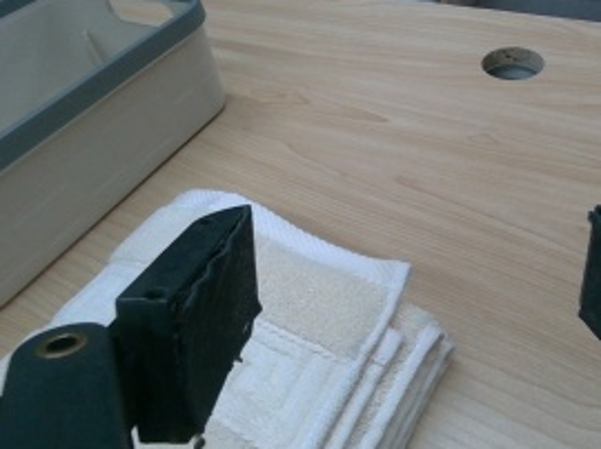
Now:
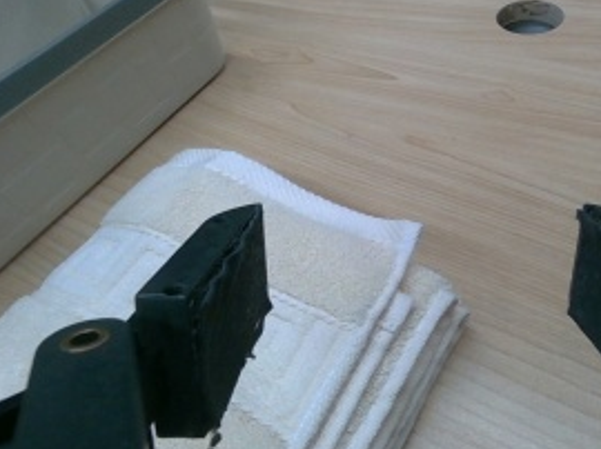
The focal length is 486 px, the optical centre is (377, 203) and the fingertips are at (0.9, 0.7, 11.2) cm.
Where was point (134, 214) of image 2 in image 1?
[142, 252]
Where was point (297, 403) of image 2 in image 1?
[295, 432]
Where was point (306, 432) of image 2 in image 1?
out of view
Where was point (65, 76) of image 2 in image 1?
[78, 121]
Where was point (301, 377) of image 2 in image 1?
[299, 408]
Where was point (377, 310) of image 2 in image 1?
[369, 345]
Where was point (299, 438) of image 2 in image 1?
out of view
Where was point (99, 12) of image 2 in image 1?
[109, 60]
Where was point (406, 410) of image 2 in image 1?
[395, 438]
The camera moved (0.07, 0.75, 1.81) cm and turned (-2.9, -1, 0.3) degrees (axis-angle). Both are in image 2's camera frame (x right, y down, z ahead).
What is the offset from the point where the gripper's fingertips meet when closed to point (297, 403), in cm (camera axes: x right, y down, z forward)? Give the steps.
In image 1: (295, 432)
Lens distortion: small
Corrected for the turn = (295, 432) rotated by (2.9, 1, -0.3) degrees = (307, 402)
Disparity in x = 307 − 297 = 10 px
Pixels from centre = 307 − 377 = -70 px
Depth = (focal length × move right − pixels from centre × move ahead) / disparity = (486 × 0.07 − (-70) × 1.81) / 10 = (34.02 − (-126.7)) / 10 = 160.72 / 10 = 16.1 cm
Right of the camera = (x − centre x) × depth / focal length = (297 − 377) × 16.1 / 486 = -2.7 cm
Down from the camera = (y − centre y) × depth / focal length = (403 − 203) × 16.1 / 486 = 6.6 cm
Offset = (right, down, depth) − fingertips = (-2.7, 6.6, 16.1) − (0.9, 0.7, 11.2) = (-3.6, 5.9, 4.9) cm
If I closed now, would that point be between the fingertips? no
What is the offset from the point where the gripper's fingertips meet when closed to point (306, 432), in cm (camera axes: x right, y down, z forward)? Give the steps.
In image 1: out of view, so can't triangulate
Depth by eye ≈ 15.8 cm
Right of the camera = (x − centre x) × depth / focal length = (306 − 377) × 15.8 / 486 = -2.3 cm
Down from the camera = (y − centre y) × depth / focal length = (432 − 203) × 15.8 / 486 = 7.4 cm
Offset = (right, down, depth) − fingertips = (-2.3, 7.4, 15.8) − (0.9, 0.7, 11.2) = (-3.2, 6.7, 4.6) cm
If I closed now, would that point be between the fingertips? no
